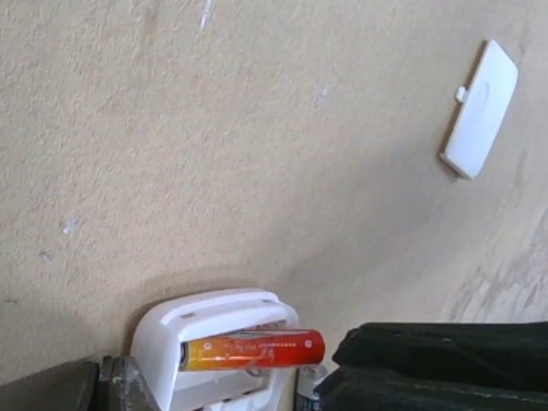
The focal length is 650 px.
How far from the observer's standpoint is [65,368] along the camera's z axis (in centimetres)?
13.7

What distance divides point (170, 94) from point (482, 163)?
0.621 feet

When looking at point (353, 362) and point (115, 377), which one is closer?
point (115, 377)

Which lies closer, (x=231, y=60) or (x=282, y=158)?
(x=231, y=60)

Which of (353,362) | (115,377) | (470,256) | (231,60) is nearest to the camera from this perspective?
(115,377)

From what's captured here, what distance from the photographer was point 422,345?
172mm

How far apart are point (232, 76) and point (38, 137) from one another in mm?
56

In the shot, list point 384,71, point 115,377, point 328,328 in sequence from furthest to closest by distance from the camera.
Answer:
point 328,328 → point 384,71 → point 115,377

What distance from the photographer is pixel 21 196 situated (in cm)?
11.6

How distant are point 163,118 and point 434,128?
0.145 m

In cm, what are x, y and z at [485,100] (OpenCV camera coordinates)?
(8.2, -4.1, 28.4)

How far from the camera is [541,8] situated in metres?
0.317

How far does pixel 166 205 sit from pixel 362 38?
3.38 inches

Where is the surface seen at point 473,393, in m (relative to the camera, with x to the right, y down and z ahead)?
(0.043, 0.042, 0.151)

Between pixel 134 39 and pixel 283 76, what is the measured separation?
0.054m

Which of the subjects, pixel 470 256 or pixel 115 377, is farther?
pixel 470 256

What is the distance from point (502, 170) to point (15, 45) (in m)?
0.281

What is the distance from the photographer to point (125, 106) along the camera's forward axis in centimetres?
13.2

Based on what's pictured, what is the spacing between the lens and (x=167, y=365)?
0.475ft

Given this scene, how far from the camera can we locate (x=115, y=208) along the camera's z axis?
0.449ft

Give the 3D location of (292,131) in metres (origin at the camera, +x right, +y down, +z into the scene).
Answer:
(0.004, -0.020, 0.185)

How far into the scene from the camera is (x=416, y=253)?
0.285 m

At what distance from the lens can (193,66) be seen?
14.6cm
